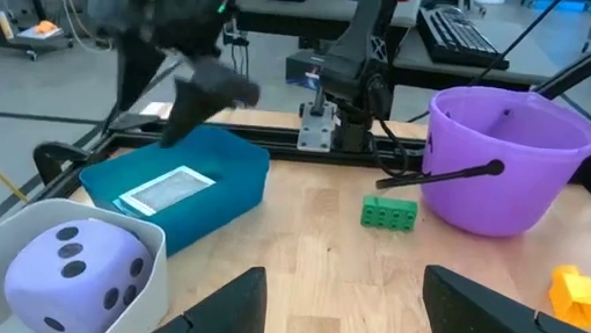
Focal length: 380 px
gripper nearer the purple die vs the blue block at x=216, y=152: purple die
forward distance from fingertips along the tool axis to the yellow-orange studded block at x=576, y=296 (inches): 8.1
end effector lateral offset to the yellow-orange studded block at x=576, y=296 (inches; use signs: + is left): -9.5
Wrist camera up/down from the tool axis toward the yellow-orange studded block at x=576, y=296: down
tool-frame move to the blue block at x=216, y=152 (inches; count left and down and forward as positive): [5.5, 1.7, 16.6]
